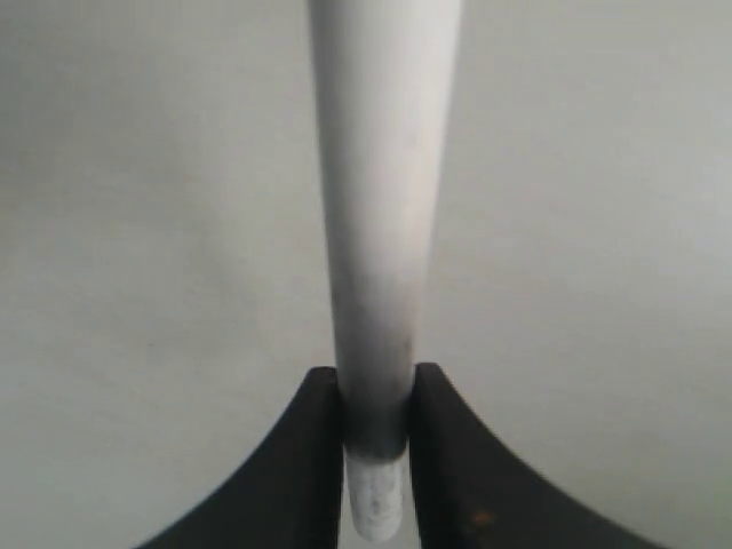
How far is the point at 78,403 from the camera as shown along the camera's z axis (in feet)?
0.82

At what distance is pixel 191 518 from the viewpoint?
0.07 m

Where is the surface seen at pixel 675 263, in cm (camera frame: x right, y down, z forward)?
(11.4, 0.4, 21.0)

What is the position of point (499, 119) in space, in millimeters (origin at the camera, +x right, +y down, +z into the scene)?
(45, -45, 189)

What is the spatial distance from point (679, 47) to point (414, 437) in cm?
15.1

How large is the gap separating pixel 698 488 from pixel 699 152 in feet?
0.51

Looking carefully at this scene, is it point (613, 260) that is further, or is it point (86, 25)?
point (613, 260)

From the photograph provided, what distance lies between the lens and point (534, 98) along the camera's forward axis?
186 millimetres

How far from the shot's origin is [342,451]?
110 mm

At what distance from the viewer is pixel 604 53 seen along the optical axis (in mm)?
179

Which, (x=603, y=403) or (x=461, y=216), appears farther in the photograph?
(x=603, y=403)

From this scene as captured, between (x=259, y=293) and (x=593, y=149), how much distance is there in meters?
0.13

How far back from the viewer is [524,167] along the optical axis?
19.6 cm

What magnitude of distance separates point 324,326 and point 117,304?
0.08m

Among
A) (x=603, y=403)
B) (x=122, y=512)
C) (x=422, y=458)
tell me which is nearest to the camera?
(x=422, y=458)

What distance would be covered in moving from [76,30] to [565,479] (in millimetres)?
260

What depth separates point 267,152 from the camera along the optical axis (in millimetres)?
198

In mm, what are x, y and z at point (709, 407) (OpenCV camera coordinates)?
(142, 64, 234)

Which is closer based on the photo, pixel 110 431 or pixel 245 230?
pixel 245 230

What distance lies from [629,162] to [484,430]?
0.459 ft

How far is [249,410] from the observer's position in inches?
9.68

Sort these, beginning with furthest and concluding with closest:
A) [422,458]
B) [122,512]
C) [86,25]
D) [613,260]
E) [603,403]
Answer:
1. [122,512]
2. [603,403]
3. [613,260]
4. [86,25]
5. [422,458]

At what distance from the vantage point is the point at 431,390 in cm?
10.2
